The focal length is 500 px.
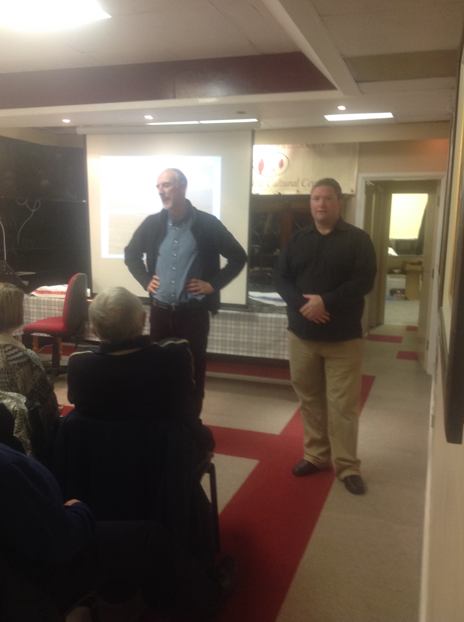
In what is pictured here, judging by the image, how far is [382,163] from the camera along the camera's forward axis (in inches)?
203

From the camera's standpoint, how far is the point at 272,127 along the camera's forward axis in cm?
514

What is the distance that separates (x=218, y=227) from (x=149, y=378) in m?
1.59

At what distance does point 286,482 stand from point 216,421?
97 centimetres

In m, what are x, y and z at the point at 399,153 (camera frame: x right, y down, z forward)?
(1.69, -1.59, 5.07)

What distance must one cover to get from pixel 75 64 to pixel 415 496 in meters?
3.62

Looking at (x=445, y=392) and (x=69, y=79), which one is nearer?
(x=445, y=392)

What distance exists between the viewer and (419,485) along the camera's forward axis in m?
2.63

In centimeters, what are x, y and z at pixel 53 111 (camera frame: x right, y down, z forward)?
(-140, -156, 395)

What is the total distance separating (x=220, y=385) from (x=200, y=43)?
8.57 feet

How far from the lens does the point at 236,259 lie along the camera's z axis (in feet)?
9.61

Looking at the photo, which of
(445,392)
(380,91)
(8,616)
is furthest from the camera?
(380,91)

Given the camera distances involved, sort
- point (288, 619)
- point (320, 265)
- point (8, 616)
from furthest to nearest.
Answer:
point (320, 265) → point (288, 619) → point (8, 616)

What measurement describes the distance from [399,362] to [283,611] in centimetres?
383

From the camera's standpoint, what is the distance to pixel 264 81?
3318 millimetres

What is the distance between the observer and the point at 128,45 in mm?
3227

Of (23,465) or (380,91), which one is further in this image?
(380,91)

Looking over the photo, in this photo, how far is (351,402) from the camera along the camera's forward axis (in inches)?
98.0

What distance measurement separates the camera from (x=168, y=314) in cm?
286

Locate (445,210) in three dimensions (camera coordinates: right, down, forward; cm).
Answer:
(115, -54, 272)

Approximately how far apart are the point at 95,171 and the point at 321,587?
3.96 meters

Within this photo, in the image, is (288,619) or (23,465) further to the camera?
(288,619)

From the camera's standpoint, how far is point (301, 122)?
14.7 ft
